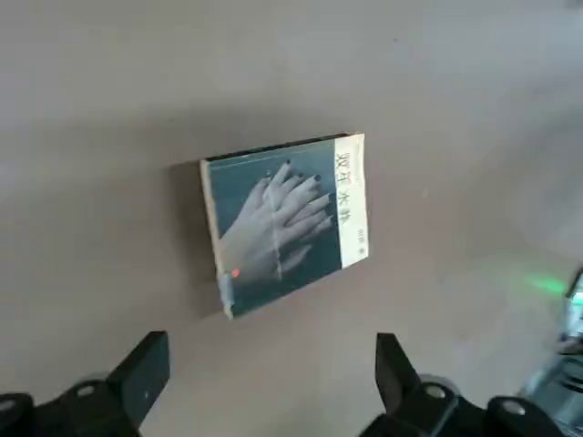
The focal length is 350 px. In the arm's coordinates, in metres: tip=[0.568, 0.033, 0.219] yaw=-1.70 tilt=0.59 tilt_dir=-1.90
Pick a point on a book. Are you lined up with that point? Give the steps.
Book: pixel (283, 222)
Spot straight below the gripper: (161, 230)
Error right in the image ≈ 0.121 m
Error up in the image ≈ -0.003 m
Image right, in the arm's axes = (cos(yaw), sin(yaw)) = (cos(-1.70), sin(-1.70)) = (-0.129, -0.992)
Image up, in the arm's axes = (-sin(yaw), cos(yaw)) = (0.992, -0.129)
Move = error right * image right + error up * image up = 0.121 * (-0.129, -0.992) + (-0.003) * (0.992, -0.129) = (-0.019, -0.120) m
New position = tip + move = (0.568, 0.033) + (-0.019, -0.120) = (0.549, -0.087) m
Length of the move = sqrt((-0.019)^2 + (-0.120)^2) = 0.121 m
Lined up (within 0.02 m)? 0.121 >= 0.02, so no
